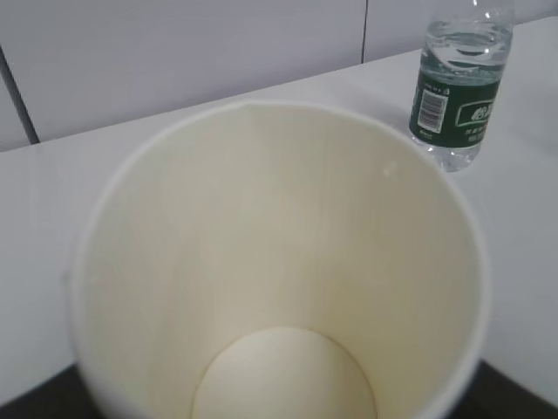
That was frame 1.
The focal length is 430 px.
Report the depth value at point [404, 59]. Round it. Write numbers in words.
fifty-five centimetres
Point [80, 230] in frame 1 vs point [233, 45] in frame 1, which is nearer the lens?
point [80, 230] in frame 1
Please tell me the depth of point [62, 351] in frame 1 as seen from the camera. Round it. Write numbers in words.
twenty-three centimetres
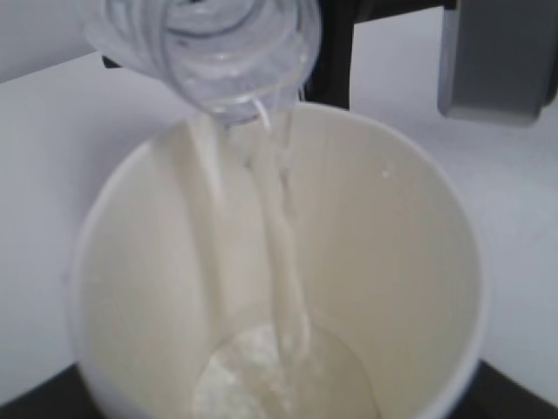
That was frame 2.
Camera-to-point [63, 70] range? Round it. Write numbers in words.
forty centimetres
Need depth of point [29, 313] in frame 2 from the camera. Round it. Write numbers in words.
twenty-one centimetres
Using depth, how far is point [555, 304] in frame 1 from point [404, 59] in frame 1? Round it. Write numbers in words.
thirty-eight centimetres
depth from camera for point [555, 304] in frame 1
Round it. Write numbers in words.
twenty-five centimetres
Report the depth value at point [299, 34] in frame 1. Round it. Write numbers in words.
forty-nine centimetres
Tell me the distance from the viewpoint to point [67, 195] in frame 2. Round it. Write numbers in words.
twenty-seven centimetres
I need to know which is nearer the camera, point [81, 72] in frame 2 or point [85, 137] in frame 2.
point [85, 137] in frame 2
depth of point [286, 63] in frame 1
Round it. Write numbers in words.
fifty centimetres
